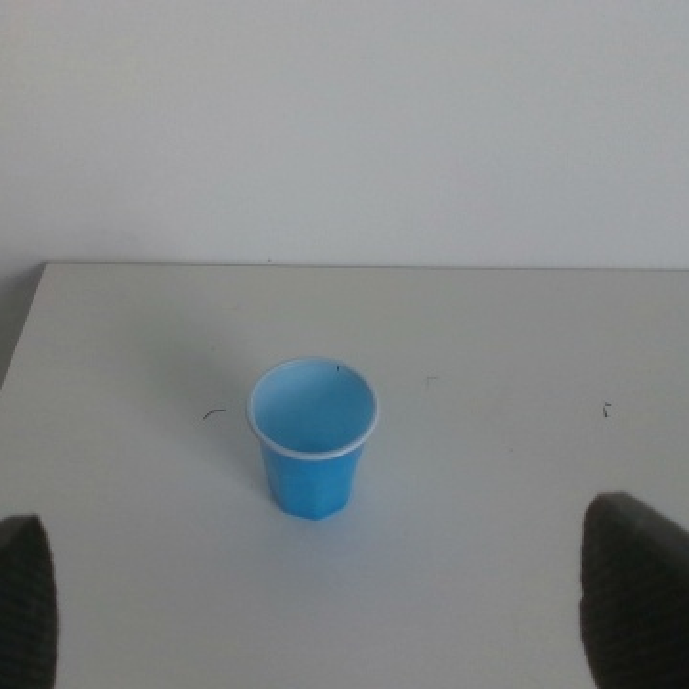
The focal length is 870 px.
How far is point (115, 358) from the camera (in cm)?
60.5
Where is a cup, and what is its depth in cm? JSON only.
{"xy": [312, 410], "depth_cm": 50.7}
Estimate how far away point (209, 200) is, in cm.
64.1
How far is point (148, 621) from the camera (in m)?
0.46
